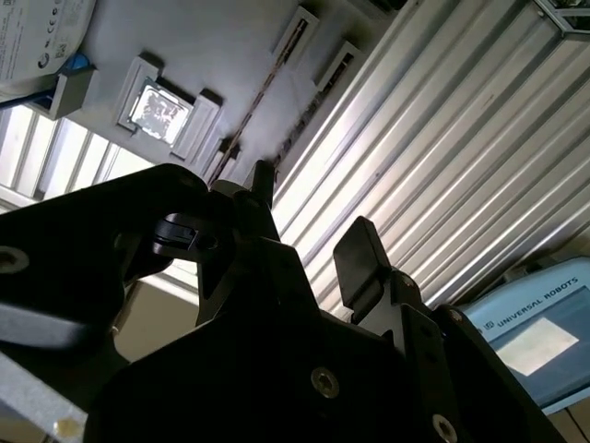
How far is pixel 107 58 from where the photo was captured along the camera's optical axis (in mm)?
254

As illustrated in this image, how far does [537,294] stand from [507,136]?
0.499 ft

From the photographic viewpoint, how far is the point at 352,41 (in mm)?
252

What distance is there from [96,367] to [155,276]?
32.0 cm

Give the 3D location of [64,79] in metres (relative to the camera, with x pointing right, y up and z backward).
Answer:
(-0.143, 0.088, -0.226)

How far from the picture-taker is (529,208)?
333 millimetres

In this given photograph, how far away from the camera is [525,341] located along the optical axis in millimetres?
372

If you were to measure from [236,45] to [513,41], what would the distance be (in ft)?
0.65

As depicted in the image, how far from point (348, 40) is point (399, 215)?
0.16 m

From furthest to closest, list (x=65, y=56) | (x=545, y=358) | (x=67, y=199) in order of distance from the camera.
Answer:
1. (x=545, y=358)
2. (x=65, y=56)
3. (x=67, y=199)

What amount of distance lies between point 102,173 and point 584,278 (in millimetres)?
434

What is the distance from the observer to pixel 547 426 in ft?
0.27

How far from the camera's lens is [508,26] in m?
0.26

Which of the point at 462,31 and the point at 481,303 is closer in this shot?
the point at 462,31

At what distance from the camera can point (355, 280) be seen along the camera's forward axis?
135 millimetres

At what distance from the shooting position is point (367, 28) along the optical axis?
248mm

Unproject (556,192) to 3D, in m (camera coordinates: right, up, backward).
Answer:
(0.236, 0.025, -0.324)

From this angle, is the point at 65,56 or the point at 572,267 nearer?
the point at 65,56

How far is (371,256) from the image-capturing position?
13.3cm

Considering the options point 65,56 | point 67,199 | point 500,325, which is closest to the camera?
point 67,199

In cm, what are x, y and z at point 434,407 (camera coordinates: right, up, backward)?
(2.6, -3.5, -6.7)

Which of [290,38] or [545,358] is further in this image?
[545,358]
